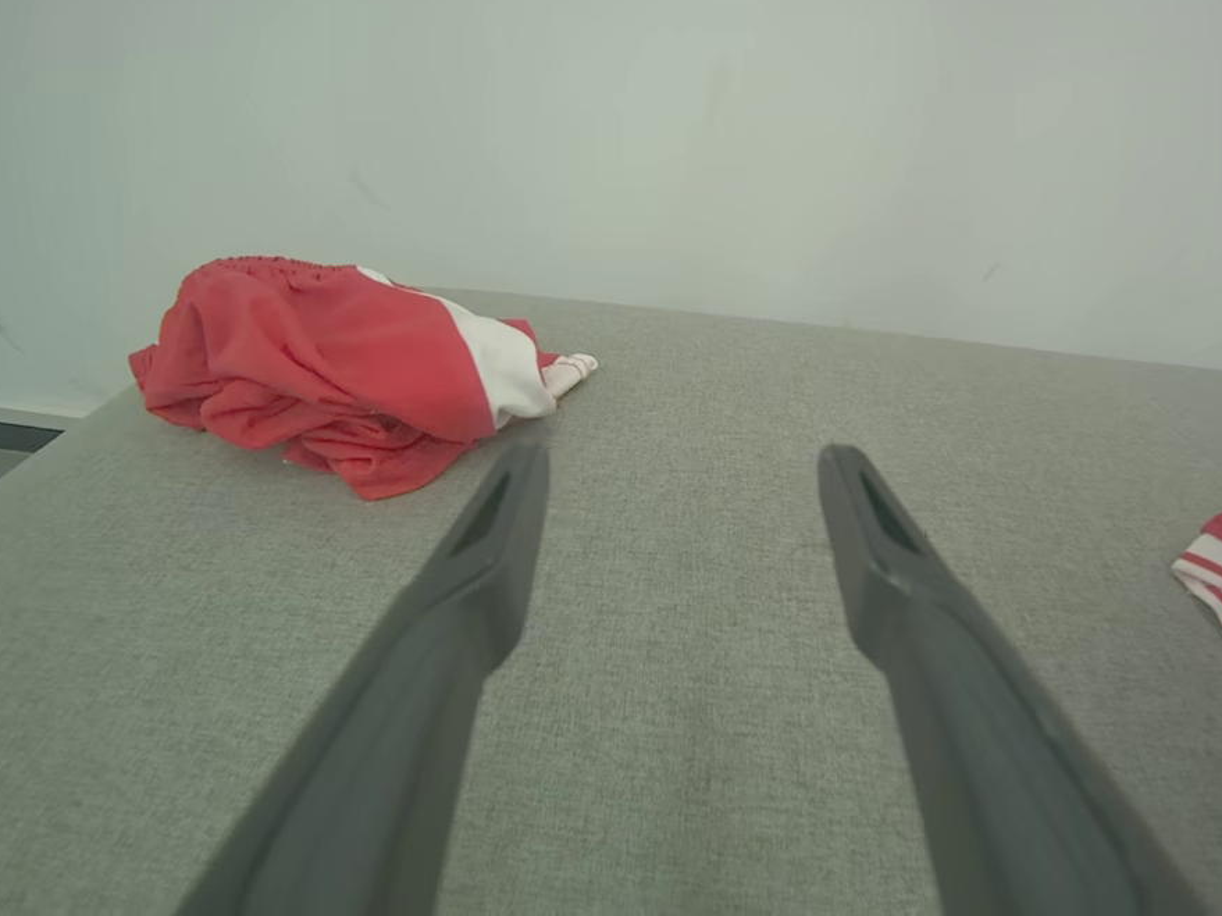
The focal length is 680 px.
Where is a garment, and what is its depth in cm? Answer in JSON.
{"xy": [314, 357], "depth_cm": 25.6}
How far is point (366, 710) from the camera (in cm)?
6.6
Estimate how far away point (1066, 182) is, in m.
0.569
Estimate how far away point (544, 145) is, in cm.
59.5
